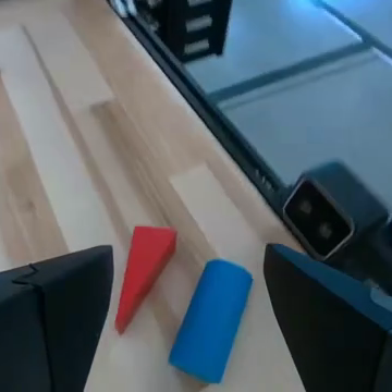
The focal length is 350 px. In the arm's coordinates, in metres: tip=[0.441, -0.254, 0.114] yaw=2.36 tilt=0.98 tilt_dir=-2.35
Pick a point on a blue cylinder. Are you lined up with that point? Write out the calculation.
Blue cylinder: at (210, 319)
Going straight down, the gripper lands at: (176, 342)
Offset right in the picture ≈ 0.018 m
Offset up in the picture ≈ 0.009 m
Picture right, in the arm's axes = (cos(yaw), sin(yaw)) = (cos(2.36), sin(2.36)) = (-0.710, 0.704)
Picture up, in the arm's axes = (-sin(yaw), cos(yaw)) = (-0.704, -0.710)
Move = offset right * picture right + offset up * picture up = 0.018 * (-0.710, 0.704) + 0.009 * (-0.704, -0.710) = (-0.019, 0.006) m
Goal = tip + move = (0.441, -0.254) + (-0.019, 0.006) = (0.422, -0.248) m
Distance to move = sqrt((-0.019)^2 + 0.006^2) = 0.01992 m
Lined up (within 0.02 m)? 0.01992 < 0.02, so yes
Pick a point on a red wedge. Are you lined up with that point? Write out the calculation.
Red wedge: at (143, 271)
Going straight down, the gripper lands at: (176, 342)
Offset right in the picture ≈ -0.018 m
Offset up in the picture ≈ 0.035 m
Picture right, in the arm's axes = (cos(yaw), sin(yaw)) = (cos(2.36), sin(2.36)) = (-0.710, 0.704)
Picture up, in the arm's axes = (-sin(yaw), cos(yaw)) = (-0.704, -0.710)
Move = offset right * picture right + offset up * picture up = -0.018 * (-0.710, 0.704) + 0.035 * (-0.704, -0.710) = (-0.012, -0.038) m
Goal = tip + move = (0.441, -0.254) + (-0.012, -0.038) = (0.429, -0.292) m
Distance to move = sqrt((-0.012)^2 + (-0.038)^2) = 0.040 m
Lined up (within 0.02 m)? 0.040 >= 0.02, so no
